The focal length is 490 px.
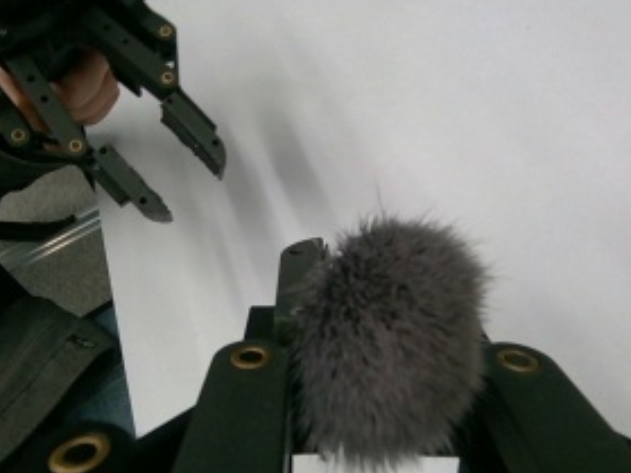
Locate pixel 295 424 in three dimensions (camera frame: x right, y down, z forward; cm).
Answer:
(-0.3, 2.7, 7.0)

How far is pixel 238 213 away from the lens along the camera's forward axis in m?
0.302

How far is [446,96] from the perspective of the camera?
299 millimetres

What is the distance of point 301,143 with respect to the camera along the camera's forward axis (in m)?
0.316

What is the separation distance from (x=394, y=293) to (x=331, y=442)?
0.023 metres

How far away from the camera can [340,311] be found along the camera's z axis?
0.074 m

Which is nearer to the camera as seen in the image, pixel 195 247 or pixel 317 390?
pixel 317 390

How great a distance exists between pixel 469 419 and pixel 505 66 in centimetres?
27.6

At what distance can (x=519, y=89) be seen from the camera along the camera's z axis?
0.285 metres

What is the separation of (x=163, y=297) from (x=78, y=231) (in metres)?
1.173

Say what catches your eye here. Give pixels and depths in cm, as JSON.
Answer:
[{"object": "large makeup brush", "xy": [392, 333], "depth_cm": 7.0}]

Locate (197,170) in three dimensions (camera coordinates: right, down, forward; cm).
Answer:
(-8.0, -4.4, 33.3)

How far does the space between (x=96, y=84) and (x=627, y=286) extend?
0.898 ft

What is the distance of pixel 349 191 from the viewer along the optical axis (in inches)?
11.18

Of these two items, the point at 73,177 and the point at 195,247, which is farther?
the point at 73,177

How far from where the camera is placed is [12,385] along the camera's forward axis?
13.70 inches

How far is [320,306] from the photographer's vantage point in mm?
76

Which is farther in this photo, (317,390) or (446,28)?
(446,28)
